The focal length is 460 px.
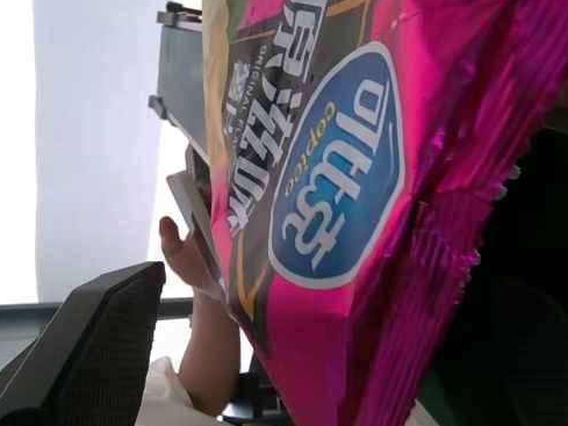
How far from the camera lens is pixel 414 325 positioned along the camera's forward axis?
6.5cm

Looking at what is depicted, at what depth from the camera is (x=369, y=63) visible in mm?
75

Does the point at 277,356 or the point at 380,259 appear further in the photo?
the point at 277,356

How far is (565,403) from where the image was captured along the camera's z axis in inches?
2.77

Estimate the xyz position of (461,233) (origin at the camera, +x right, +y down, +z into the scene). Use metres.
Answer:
(0.023, 0.003, 0.061)

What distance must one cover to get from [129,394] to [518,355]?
69mm

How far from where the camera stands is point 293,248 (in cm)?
9.2

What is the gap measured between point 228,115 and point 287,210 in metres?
0.064

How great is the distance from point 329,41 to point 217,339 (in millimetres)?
590

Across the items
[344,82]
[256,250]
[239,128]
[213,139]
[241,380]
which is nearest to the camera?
[344,82]

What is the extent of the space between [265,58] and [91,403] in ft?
0.308

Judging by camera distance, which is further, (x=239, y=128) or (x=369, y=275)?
(x=239, y=128)

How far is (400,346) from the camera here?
0.066 meters

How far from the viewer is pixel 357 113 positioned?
7.8 centimetres

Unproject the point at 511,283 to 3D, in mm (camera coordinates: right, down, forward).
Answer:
(41, 13, 83)

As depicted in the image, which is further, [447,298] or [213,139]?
[213,139]

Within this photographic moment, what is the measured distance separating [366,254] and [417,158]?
0.053 feet

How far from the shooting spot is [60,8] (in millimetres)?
761

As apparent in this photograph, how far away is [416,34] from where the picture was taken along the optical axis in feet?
0.210

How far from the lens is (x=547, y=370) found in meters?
0.074

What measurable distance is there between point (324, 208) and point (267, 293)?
0.027 m

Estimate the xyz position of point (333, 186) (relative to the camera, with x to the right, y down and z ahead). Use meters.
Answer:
(0.009, -0.005, 0.082)

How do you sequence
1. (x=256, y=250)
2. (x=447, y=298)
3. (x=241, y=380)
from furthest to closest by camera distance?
(x=241, y=380) > (x=256, y=250) > (x=447, y=298)
